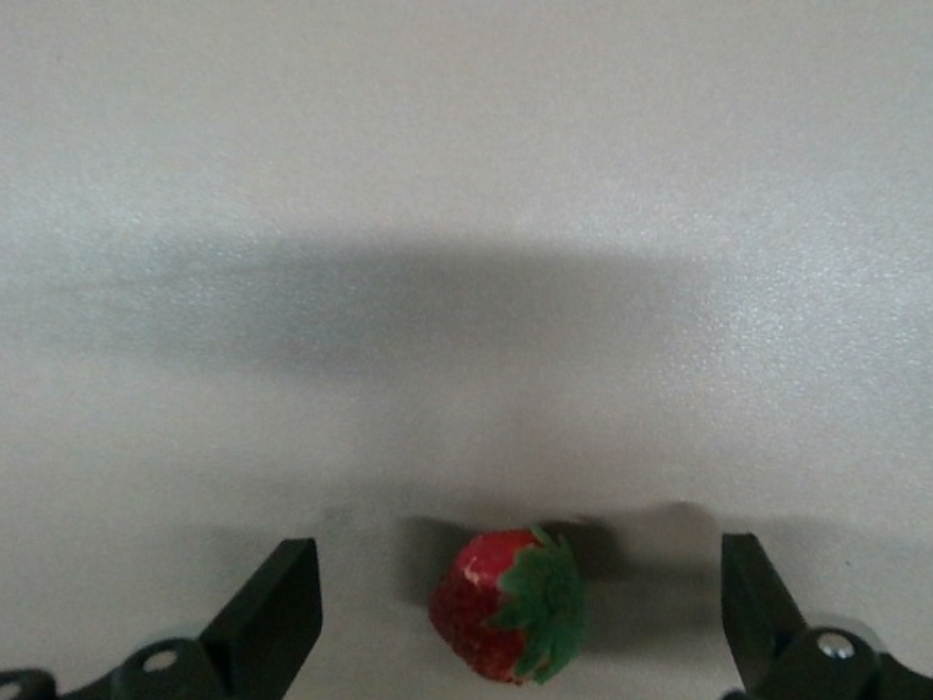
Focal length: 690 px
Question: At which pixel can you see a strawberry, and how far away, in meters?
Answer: x=513, y=607, 0.143 metres

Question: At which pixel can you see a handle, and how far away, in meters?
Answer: I don't see a handle.

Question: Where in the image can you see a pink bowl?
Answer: I don't see any pink bowl in this image.

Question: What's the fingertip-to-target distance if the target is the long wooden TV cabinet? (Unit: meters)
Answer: There isn't a long wooden TV cabinet in this view.

